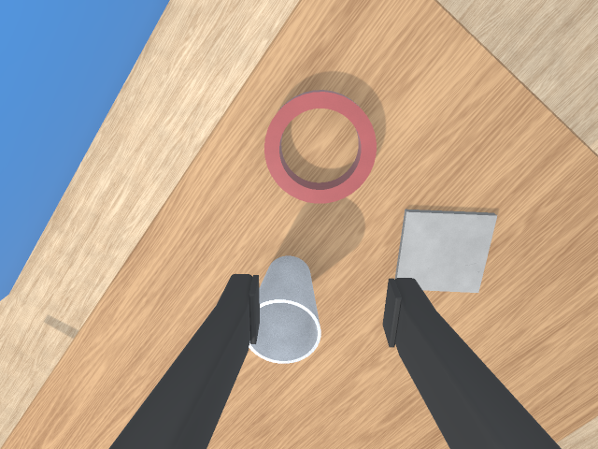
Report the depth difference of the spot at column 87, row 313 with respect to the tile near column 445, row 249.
1.014m
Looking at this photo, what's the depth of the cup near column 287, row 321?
0.407m
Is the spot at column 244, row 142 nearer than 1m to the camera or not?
yes
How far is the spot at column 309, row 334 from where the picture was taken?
0.372m
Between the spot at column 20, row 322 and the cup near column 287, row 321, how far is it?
1.492m
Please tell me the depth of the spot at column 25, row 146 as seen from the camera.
0.852m
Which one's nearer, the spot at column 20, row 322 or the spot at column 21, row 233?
the spot at column 21, row 233
